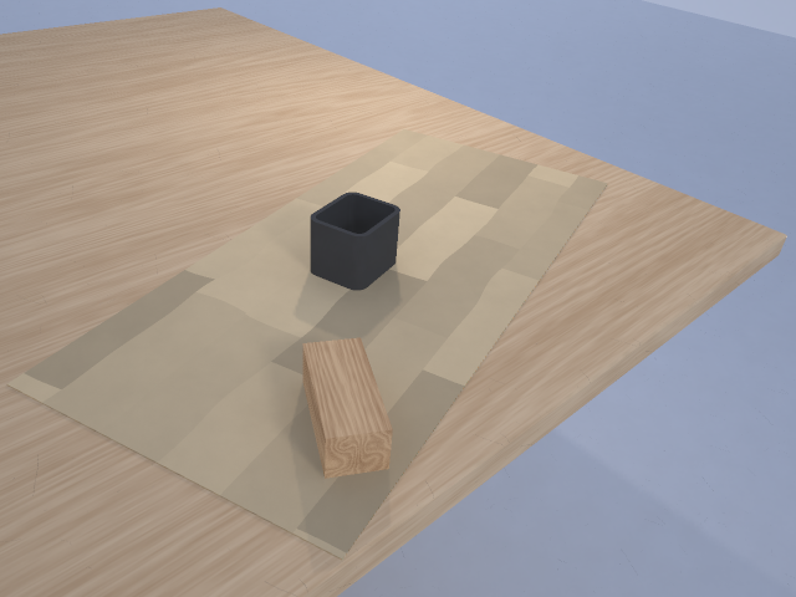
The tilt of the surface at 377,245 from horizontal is 90 degrees.
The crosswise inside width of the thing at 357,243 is 0.051 meters.
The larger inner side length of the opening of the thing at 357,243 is 0.062 meters.
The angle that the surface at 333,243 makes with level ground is 90 degrees.
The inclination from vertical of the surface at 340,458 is 0 degrees.
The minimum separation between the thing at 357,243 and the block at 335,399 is 0.114 meters.
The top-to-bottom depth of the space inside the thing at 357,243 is 0.051 meters.
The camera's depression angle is 34 degrees.
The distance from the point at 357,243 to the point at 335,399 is 0.182 meters.
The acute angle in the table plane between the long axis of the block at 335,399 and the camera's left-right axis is 75 degrees.
